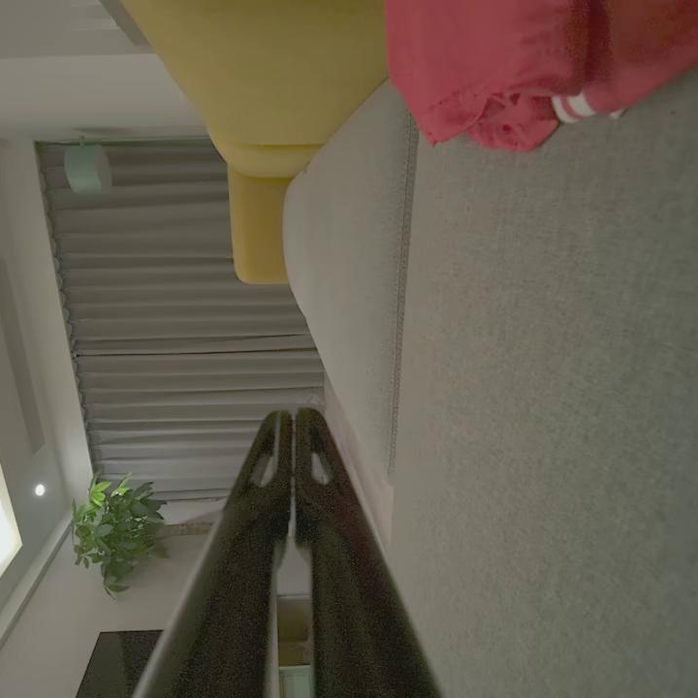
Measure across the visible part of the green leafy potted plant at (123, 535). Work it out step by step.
Actual size ≈ 59.6 cm
Opposite edges: (72, 540), (156, 532)
Size in the image = √((156 − 72)² + (540 − 532)²) = 84 px
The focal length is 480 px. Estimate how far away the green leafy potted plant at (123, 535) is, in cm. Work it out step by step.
Depth = focal length × actual size ÷ size in the image = 480 × 59.6 ÷ 84 = 340.6 cm
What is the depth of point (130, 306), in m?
3.736
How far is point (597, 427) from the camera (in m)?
0.160
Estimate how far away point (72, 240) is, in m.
3.547
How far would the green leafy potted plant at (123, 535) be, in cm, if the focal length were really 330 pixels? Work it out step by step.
Depth = focal length × actual size ÷ size in the image = 330 × 59.6 ÷ 84 = 234.1 cm
